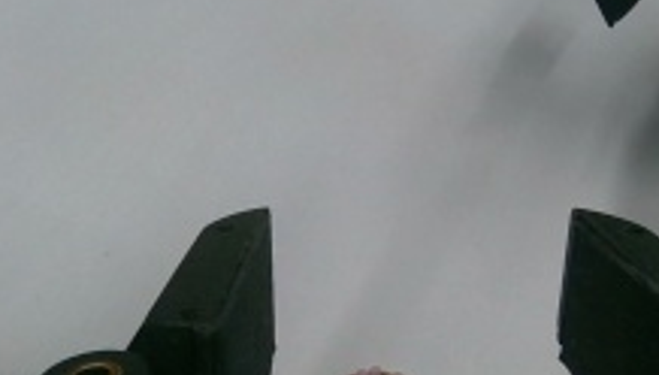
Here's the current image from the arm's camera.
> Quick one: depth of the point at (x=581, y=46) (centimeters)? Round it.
33cm.
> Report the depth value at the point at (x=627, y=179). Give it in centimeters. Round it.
27cm.
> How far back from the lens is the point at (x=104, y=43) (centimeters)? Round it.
30cm.
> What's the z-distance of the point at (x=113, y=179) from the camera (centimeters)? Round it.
25cm.
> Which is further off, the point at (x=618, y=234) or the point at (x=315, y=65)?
The point at (x=315, y=65).
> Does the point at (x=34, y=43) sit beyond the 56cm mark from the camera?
No.
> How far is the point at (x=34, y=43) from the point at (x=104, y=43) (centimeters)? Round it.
3cm.
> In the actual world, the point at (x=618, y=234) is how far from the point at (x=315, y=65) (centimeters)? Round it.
23cm.
